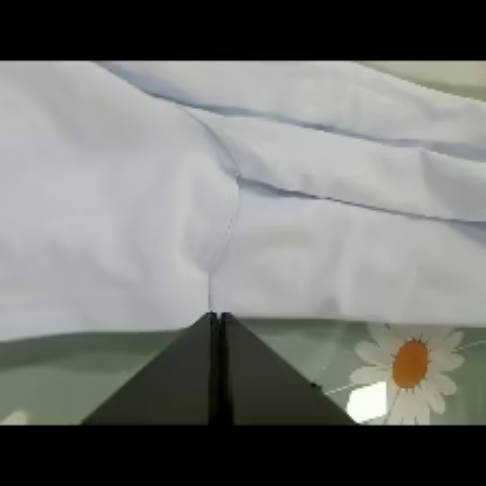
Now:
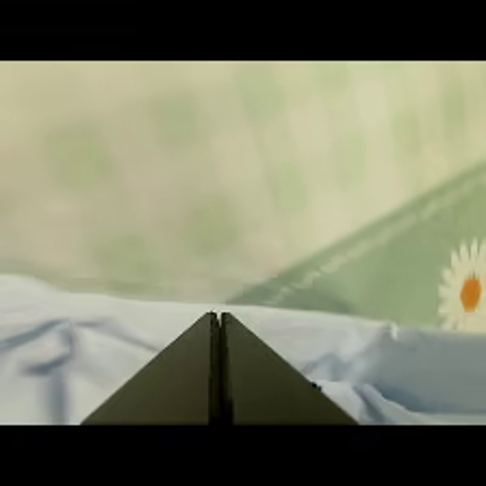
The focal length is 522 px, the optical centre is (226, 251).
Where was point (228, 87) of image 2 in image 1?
out of view
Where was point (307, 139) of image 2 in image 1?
out of view
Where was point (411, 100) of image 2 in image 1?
out of view
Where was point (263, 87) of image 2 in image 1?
out of view
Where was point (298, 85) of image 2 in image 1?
out of view
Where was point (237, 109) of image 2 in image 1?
out of view
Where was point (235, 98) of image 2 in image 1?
out of view
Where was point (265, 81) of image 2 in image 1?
out of view
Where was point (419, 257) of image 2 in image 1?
out of view
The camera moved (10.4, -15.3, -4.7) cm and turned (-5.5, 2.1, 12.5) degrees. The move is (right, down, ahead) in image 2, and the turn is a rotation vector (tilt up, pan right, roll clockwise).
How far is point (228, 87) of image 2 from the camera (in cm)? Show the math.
Match in image 1: out of view, so can't triangulate
Depth by eye ≈ 40.3 cm
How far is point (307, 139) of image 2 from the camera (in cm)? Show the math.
Match in image 1: out of view, so can't triangulate
Depth by eye ≈ 44.8 cm
